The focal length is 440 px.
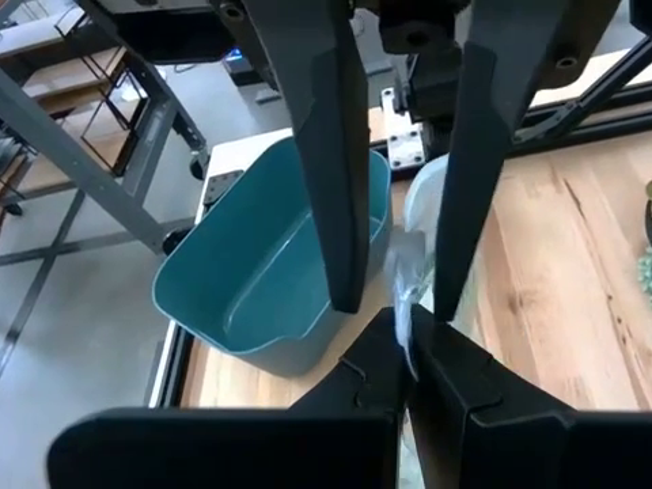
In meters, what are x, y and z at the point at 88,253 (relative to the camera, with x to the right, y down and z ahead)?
(-1.121, 0.043, 2.186)

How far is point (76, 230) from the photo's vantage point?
2331mm

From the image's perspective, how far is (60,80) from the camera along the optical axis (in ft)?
5.425

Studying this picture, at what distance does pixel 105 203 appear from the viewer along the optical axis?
147.3 cm

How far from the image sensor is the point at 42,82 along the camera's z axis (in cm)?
169.3

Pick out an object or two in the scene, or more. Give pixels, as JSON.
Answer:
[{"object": "clear bag", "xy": [401, 294]}]

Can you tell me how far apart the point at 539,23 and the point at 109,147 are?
1791mm

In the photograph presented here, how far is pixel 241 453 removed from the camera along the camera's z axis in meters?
0.035

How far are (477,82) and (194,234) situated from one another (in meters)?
0.486

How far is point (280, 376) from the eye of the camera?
20.48 inches

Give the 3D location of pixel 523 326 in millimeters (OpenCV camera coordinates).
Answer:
(214, 89, 458)

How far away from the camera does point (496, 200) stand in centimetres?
56.8

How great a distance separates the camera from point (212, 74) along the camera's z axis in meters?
2.881

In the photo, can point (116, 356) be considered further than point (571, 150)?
Yes

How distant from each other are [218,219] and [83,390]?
4.846ft

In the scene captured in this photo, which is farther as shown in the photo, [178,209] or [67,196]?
[67,196]

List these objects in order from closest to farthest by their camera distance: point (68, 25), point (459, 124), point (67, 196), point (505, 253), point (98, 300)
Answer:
1. point (459, 124)
2. point (505, 253)
3. point (68, 25)
4. point (98, 300)
5. point (67, 196)

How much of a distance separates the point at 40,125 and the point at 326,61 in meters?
1.379
